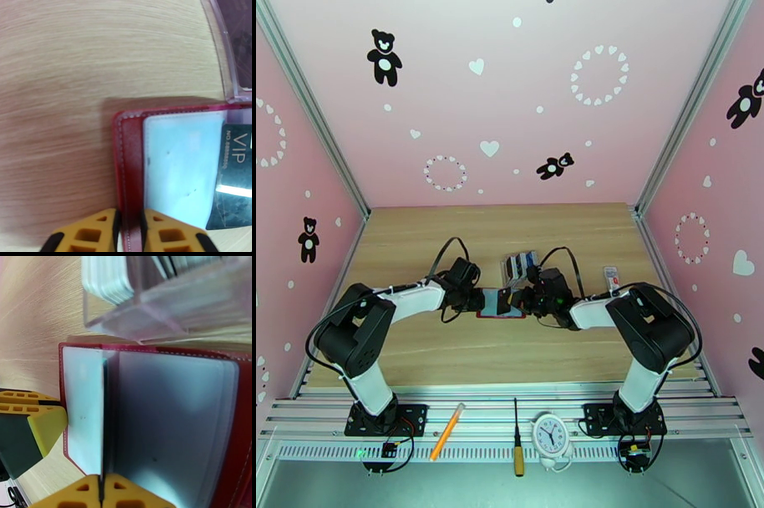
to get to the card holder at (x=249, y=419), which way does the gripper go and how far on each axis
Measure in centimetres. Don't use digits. right: five centimetres, up: four centimetres, back: one centimetre
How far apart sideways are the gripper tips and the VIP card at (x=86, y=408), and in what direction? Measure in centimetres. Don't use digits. left: one centimetre
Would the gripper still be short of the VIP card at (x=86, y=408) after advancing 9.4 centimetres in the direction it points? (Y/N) N
